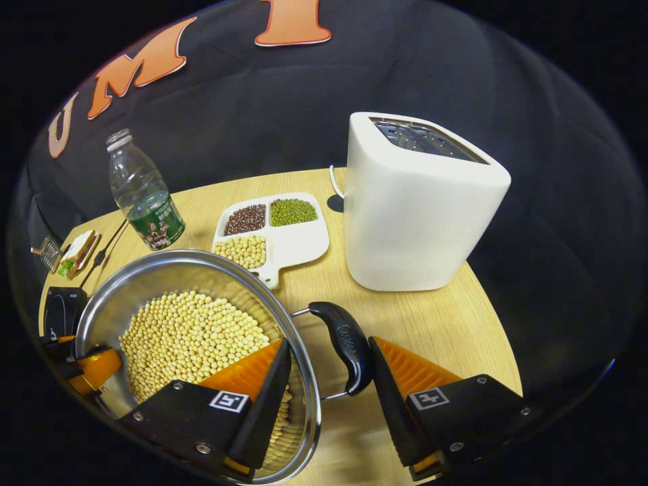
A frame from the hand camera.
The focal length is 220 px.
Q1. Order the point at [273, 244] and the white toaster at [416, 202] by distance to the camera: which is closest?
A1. The white toaster at [416, 202], by the look of it.

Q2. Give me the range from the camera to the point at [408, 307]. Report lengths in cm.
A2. The point at [408, 307] sits about 21.0 centimetres away.

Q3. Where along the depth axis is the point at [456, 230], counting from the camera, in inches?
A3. Roughly 5.9 inches from the viewpoint.

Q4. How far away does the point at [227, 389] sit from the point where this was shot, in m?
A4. Looks like 0.072 metres.

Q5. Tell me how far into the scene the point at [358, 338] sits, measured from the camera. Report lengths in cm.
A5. That's 12.5 centimetres.

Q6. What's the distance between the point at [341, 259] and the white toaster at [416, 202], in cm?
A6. 14.4 centimetres

